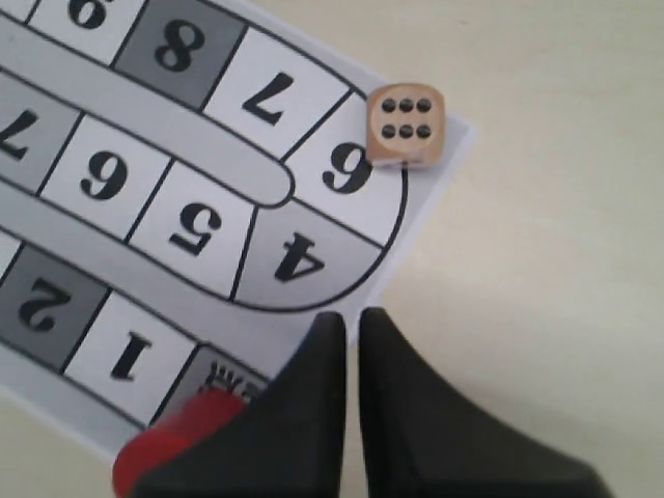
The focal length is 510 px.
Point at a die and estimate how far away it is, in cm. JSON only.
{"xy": [405, 111], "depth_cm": 19.0}
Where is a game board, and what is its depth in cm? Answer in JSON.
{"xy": [194, 202], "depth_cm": 22.8}
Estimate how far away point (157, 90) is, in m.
0.231
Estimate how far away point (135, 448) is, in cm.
17.3
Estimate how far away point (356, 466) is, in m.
0.219
